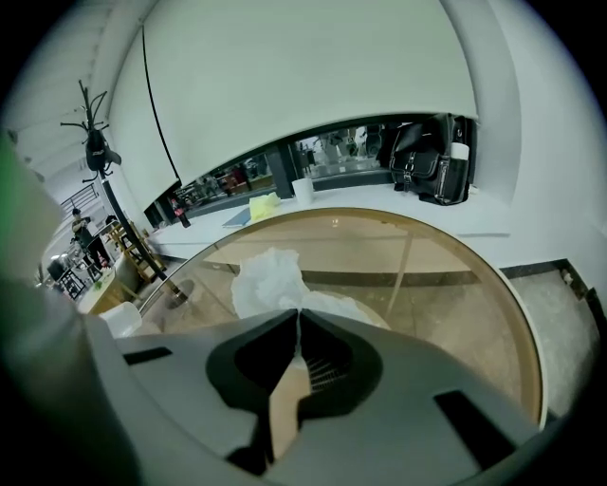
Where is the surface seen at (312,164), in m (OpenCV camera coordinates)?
(0.070, -0.470, 0.838)

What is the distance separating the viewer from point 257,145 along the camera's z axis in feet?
1.845

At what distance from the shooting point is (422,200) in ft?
1.250

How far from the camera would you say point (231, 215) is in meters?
0.780

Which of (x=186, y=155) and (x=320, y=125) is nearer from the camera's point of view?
(x=320, y=125)

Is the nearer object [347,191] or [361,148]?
[347,191]

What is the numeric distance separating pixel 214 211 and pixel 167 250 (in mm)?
896

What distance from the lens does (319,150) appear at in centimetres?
78.3

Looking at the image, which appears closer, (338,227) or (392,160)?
(338,227)

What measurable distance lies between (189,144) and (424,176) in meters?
1.170

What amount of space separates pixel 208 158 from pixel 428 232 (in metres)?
0.991

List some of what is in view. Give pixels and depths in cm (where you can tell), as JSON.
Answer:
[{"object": "cup", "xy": [302, 189], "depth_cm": 56.5}, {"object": "tissue", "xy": [269, 280]}]

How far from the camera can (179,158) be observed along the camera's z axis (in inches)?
28.52

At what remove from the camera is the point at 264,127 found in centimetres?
50.7

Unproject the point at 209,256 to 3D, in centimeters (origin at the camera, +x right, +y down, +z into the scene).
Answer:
(-24.1, 4.4, 33.8)

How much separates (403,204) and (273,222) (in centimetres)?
41.4

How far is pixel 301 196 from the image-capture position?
1.906 feet

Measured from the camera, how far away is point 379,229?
26.5 cm
